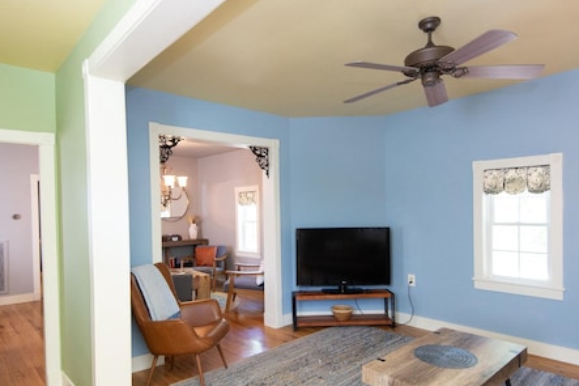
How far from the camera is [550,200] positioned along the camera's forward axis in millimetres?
3519

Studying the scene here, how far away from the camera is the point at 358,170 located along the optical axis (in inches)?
188

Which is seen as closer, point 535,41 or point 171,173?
point 535,41

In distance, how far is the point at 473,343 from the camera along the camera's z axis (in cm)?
267

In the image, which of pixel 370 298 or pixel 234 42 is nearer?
pixel 234 42

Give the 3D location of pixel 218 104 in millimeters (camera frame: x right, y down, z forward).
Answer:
(-767, -946, 4060)

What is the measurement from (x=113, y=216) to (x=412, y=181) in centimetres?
342

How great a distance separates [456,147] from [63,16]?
374 centimetres

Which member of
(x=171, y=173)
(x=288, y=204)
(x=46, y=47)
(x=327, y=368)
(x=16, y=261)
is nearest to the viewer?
(x=46, y=47)

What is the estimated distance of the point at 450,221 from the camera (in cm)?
418

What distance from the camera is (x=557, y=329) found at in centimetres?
339

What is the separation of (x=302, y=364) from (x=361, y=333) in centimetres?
108

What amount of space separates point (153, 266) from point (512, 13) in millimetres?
3194

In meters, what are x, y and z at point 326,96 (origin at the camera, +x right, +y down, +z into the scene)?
(0.37, -0.98, 3.90)

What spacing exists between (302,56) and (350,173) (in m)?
2.13

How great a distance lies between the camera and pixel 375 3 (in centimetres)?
220

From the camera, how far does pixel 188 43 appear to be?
2634 millimetres

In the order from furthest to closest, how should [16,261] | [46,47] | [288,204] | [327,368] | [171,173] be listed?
[171,173] > [16,261] > [288,204] > [327,368] > [46,47]

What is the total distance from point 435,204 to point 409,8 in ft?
8.44

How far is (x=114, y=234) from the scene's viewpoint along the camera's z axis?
2.31m

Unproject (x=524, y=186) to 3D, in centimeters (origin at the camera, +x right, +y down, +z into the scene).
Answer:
(228, -5, 368)

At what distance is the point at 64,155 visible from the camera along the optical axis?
2.74 metres
